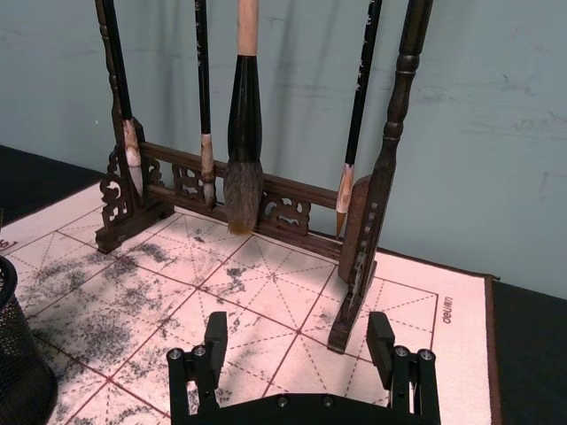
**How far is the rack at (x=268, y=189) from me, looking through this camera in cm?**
~28.8 cm.

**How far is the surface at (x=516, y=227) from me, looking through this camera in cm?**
~33.3 cm.

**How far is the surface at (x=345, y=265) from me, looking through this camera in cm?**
~27.9 cm.

